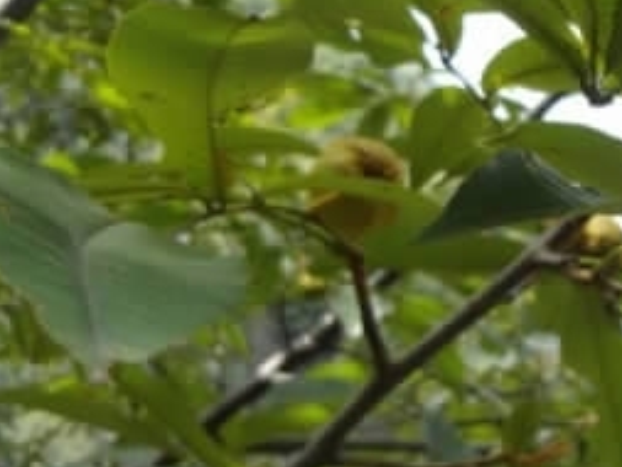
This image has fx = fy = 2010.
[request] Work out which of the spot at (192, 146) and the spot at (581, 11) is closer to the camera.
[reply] The spot at (581, 11) sits closer.
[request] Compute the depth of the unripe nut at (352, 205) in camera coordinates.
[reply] Somewhere near 53.4 centimeters.
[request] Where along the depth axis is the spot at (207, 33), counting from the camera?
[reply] Close to 46.2 centimeters.
